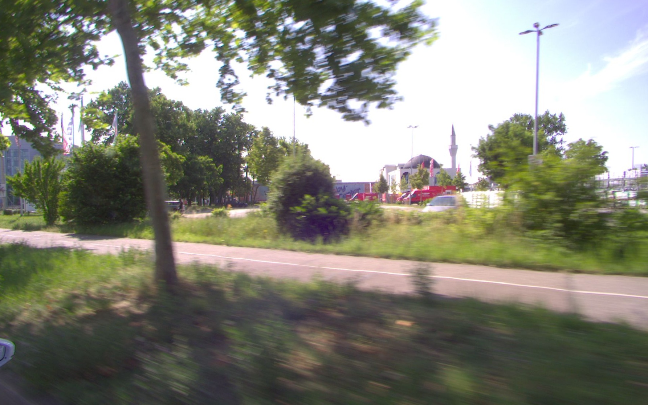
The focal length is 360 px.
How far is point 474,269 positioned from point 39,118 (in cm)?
1783

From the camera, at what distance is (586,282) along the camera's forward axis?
643cm

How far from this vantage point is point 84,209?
18884 mm

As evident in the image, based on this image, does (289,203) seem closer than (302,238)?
No

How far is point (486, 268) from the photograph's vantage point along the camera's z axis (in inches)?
313

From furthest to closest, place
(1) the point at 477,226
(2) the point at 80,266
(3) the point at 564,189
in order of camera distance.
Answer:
1. (1) the point at 477,226
2. (3) the point at 564,189
3. (2) the point at 80,266

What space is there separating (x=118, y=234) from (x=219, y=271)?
12.2 m

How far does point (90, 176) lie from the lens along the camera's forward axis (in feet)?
63.6

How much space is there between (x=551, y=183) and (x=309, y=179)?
7.70m

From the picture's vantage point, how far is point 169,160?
32.7 metres

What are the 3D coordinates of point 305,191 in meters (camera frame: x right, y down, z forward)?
(-0.70, -0.42, 13.59)

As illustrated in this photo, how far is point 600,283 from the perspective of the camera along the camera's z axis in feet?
20.5

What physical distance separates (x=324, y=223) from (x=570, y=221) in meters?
6.96

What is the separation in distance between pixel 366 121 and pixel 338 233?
716 centimetres

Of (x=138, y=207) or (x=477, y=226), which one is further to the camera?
(x=138, y=207)

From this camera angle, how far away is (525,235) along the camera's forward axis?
9327 mm

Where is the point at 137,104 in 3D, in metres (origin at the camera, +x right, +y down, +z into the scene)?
(-2.46, -1.24, 4.77)

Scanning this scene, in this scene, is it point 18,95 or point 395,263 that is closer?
point 18,95

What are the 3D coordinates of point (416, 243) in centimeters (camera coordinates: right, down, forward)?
(249, 107, 954)

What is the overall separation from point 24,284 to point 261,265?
176 inches

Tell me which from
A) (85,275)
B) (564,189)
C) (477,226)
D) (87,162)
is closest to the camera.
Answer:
(85,275)

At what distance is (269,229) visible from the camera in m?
13.6

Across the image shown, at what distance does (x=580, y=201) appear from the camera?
834 centimetres
